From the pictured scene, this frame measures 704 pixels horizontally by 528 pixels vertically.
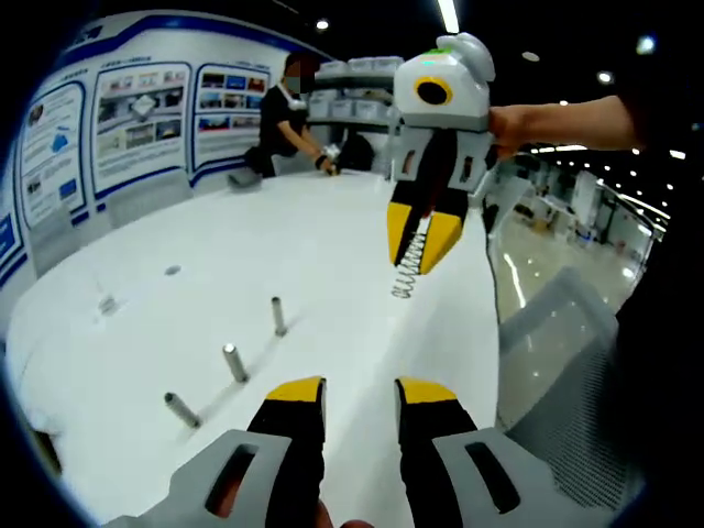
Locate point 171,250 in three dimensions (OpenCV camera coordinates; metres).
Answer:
(-0.456, -0.047, 0.444)

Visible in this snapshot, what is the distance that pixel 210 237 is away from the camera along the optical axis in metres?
0.52

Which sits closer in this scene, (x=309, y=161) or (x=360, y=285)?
(x=360, y=285)

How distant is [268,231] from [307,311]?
0.32 m

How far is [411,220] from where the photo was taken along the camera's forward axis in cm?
17.1

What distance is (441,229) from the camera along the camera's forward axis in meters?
0.15

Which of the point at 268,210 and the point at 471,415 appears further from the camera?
the point at 268,210

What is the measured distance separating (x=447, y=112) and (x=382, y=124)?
2.28m

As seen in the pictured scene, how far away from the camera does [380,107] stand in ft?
6.76

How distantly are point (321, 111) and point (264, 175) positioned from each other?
1.59 m

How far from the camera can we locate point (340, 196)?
0.95 meters

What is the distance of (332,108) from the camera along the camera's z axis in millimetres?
2211

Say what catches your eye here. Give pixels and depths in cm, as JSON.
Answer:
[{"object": "pins", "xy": [233, 362], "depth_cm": 20.2}]

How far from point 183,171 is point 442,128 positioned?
1100 millimetres

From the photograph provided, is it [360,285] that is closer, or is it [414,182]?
[414,182]

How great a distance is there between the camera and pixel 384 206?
882 millimetres

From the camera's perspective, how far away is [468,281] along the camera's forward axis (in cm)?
46.0

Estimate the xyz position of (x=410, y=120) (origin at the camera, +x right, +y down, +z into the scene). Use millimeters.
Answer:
(48, -129, 169)
